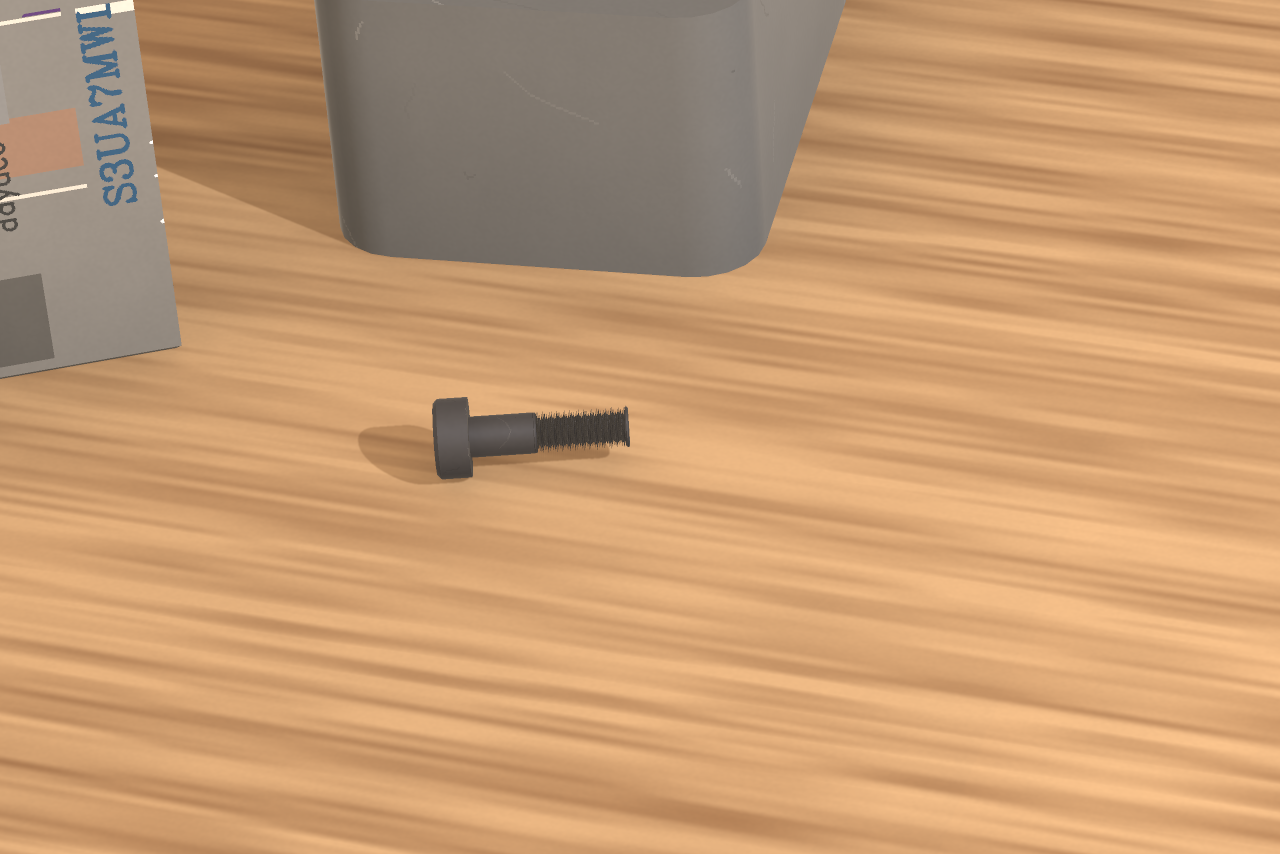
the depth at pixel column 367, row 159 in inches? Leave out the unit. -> 27.4
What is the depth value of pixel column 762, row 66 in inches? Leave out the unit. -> 27.1
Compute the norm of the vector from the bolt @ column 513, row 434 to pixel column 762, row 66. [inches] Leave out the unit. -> 2.9
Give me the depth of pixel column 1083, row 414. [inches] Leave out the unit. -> 26.1
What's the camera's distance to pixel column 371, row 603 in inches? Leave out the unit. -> 25.1
